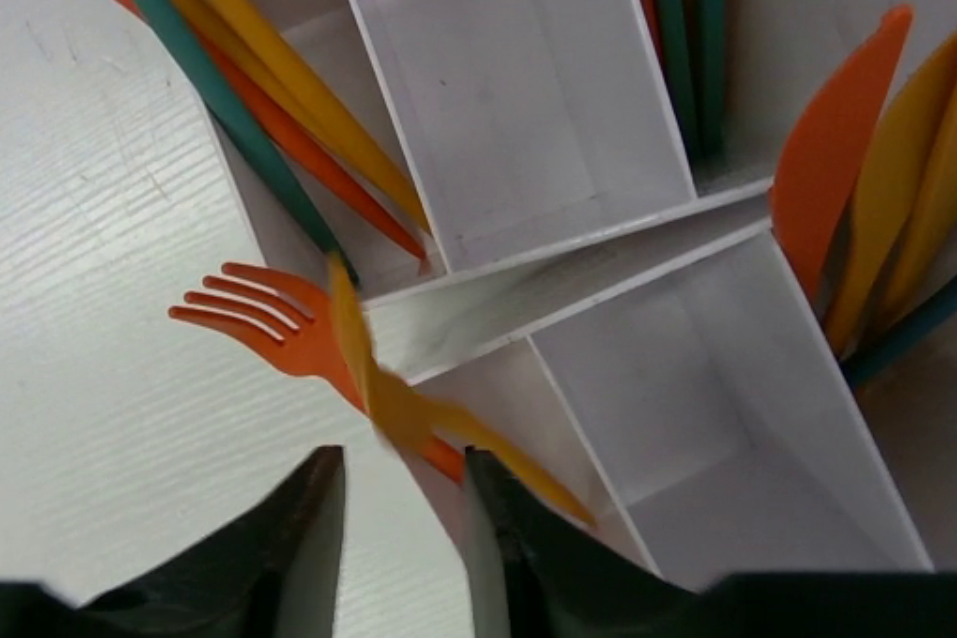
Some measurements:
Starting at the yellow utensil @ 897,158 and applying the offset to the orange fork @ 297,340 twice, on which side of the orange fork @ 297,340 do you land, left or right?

left

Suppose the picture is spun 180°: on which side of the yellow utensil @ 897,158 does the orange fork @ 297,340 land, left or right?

right

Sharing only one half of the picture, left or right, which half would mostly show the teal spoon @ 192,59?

left

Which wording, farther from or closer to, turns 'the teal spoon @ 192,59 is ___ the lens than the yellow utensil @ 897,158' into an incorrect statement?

closer to

